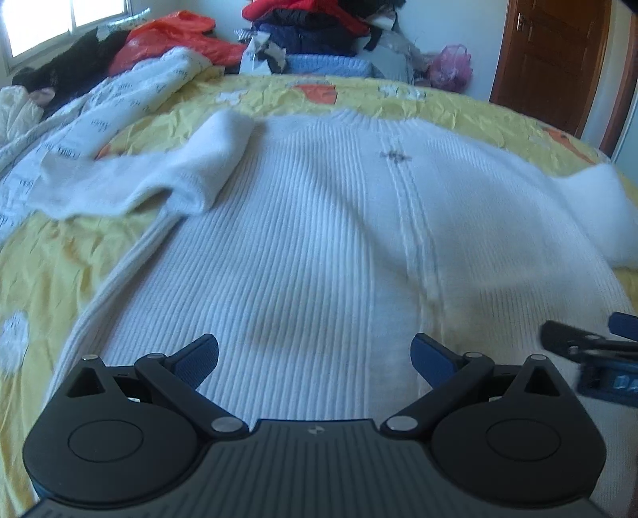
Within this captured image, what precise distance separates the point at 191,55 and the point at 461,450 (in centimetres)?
72.0

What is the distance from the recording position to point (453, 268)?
0.690 ft

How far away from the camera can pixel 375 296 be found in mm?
189

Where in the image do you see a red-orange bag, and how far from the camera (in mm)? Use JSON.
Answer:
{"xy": [172, 40], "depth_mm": 615}

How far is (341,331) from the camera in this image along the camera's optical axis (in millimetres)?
177

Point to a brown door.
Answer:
(554, 59)

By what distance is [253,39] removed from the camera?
0.598 meters

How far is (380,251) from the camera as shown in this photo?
0.216 m

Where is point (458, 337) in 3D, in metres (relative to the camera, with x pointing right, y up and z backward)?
(0.093, -0.047, -0.174)

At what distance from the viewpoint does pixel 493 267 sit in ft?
0.694

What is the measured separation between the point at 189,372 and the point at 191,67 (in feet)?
2.023

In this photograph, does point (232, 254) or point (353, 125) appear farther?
point (353, 125)

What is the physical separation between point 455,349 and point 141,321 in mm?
207

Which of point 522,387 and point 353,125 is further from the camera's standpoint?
point 353,125

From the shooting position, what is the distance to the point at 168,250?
0.716ft

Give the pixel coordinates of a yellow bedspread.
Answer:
(40, 279)

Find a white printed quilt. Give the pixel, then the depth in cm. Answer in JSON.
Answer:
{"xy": [99, 119], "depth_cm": 33.6}

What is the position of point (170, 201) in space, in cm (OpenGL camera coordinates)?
(-12.8, 5.7, -24.0)

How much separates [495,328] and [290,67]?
83.8 cm

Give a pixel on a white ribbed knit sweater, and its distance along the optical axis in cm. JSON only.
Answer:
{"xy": [319, 238], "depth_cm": 22.4}

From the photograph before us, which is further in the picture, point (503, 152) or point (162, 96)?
point (162, 96)

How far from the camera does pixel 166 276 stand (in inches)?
7.94
